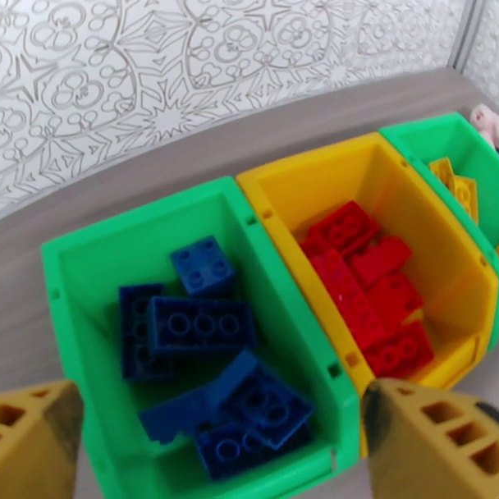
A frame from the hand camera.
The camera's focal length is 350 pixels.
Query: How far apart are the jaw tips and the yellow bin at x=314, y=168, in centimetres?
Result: It measures 16.5 centimetres.
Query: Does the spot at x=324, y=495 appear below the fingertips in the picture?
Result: Yes.
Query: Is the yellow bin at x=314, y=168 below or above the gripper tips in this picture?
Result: The yellow bin at x=314, y=168 appears above the gripper tips in the picture.
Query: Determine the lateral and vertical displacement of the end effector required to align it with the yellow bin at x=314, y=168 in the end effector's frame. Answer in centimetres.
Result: Go 6.3 centimetres to the right and 2.7 centimetres up.
